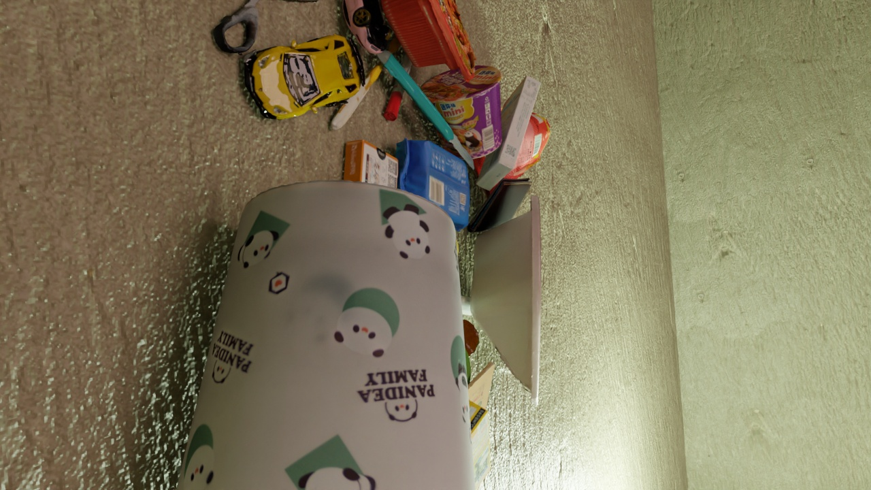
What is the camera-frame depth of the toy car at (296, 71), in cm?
61.4
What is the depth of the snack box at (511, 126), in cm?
91.5
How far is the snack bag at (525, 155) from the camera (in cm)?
101.4
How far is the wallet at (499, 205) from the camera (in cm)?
97.1
